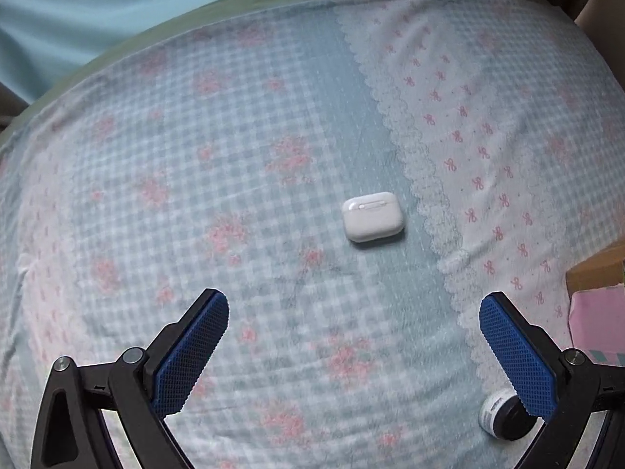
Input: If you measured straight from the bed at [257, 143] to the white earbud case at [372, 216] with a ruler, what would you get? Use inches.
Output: approx 5.9 in
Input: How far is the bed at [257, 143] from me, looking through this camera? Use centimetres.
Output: It's 31.7 cm away.
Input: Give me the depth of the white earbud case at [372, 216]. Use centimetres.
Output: Its depth is about 28.9 cm.
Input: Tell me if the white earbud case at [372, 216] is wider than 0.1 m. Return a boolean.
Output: false
